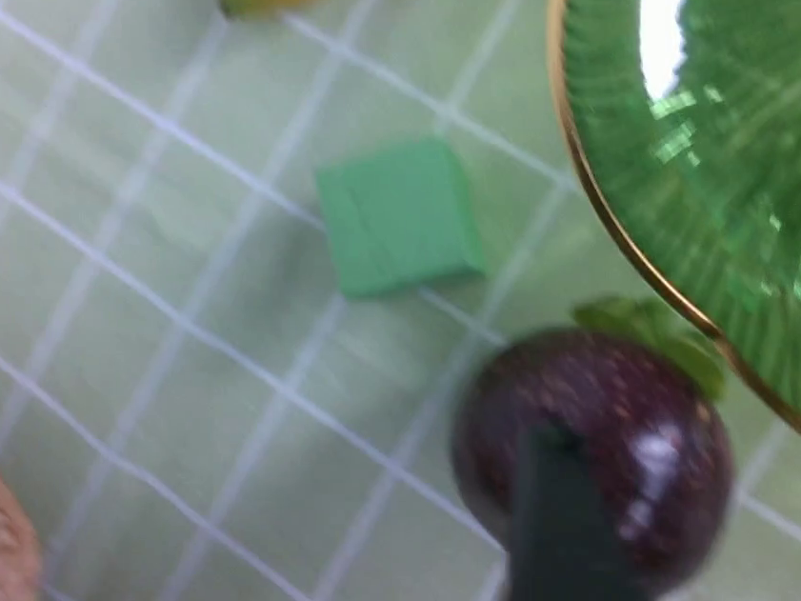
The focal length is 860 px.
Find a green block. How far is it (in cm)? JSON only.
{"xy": [401, 214], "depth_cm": 22.2}
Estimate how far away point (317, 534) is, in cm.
25.8
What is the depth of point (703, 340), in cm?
21.5
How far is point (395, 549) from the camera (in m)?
0.25
